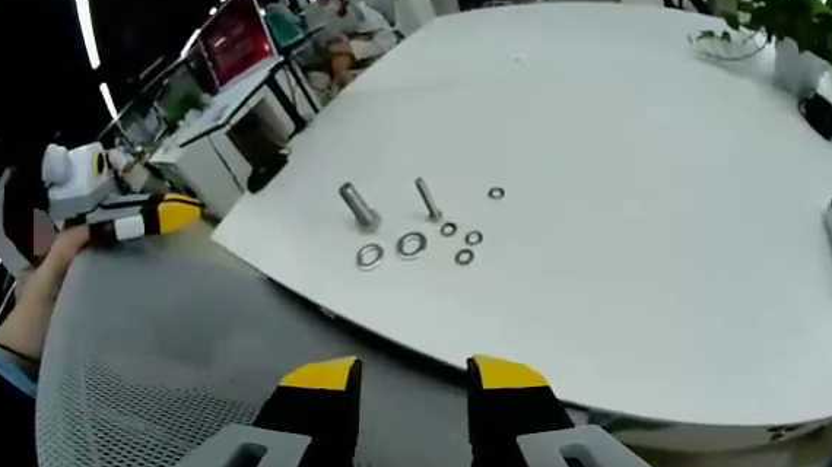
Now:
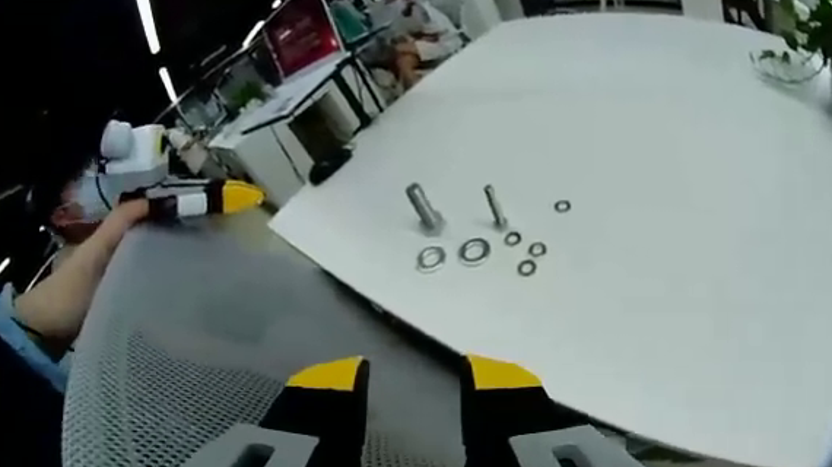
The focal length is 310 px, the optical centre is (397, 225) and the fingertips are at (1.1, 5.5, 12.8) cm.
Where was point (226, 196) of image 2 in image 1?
[163, 215]
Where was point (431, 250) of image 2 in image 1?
[369, 247]
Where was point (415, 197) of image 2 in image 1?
[348, 197]
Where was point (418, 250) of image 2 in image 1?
[356, 248]
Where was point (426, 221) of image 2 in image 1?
[362, 219]
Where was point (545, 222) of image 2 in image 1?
[480, 210]
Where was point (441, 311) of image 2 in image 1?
[384, 307]
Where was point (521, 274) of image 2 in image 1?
[459, 263]
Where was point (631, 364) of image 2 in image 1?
[582, 341]
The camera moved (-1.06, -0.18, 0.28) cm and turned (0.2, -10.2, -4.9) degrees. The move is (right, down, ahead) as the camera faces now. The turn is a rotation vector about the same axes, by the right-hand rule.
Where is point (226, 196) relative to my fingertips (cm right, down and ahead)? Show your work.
Same point in image 1: (163, 215)
Lens distortion: too large to triangulate
Depth ≈ 28.8 cm
Right of the camera ≈ -17.9 cm
Down from the camera ≈ -3.0 cm
From the fingertips = (right, down, depth) − fingertips = (-17.9, -3.0, 28.8) − (1.1, 5.5, 12.8) = (-19.0, -8.5, 16.0) cm
Between the fingers? no
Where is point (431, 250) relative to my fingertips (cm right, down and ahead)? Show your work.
Same point in image 1: (369, 247)
Lens distortion: small
With the camera's turn undone = (369, 247) rotated by (-0.2, 10.2, 4.9) degrees = (422, 248)
Parallax in x = 422 − 431 = -9 px, too small to triangulate
Depth ≈ 36.8 cm
Right of the camera = (x − centre x) × depth / focal length = (431 − 397) × 36.8 / 310 = 4.0 cm
Down from the camera = (y − centre y) × depth / focal length = (250 − 225) × 36.8 / 310 = 3.0 cm
From the fingertips = (right, down, depth) − fingertips = (4.0, 3.0, 36.8) − (1.1, 5.5, 12.8) = (2.9, -2.5, 24.0) cm
Between the fingers? no
